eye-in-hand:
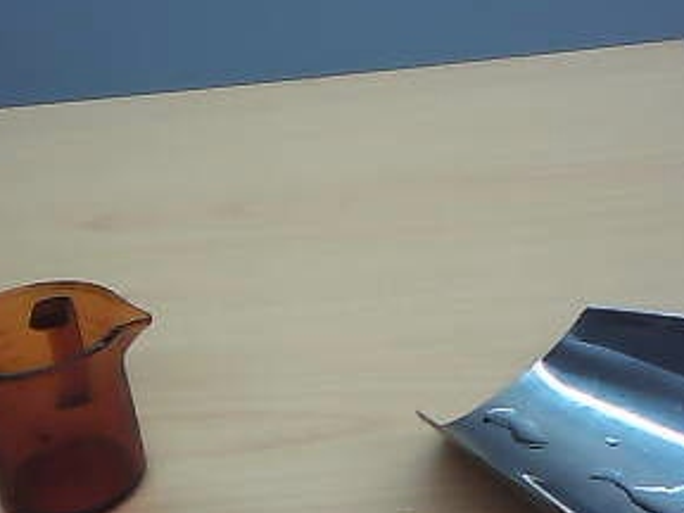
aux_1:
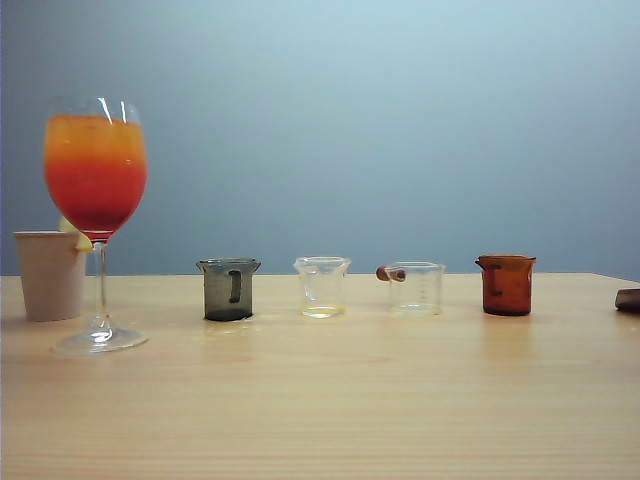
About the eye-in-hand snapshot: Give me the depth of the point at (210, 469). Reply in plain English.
The photo places the point at (210, 469) at a depth of 14.5 in.
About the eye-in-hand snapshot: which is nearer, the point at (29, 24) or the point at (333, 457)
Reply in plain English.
Of the point at (29, 24) and the point at (333, 457), the shallower in depth is the point at (333, 457).
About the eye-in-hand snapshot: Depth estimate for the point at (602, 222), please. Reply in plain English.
The camera depth at the point at (602, 222) is 19.8 in.
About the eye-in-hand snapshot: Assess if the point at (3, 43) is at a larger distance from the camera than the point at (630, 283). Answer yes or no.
Yes
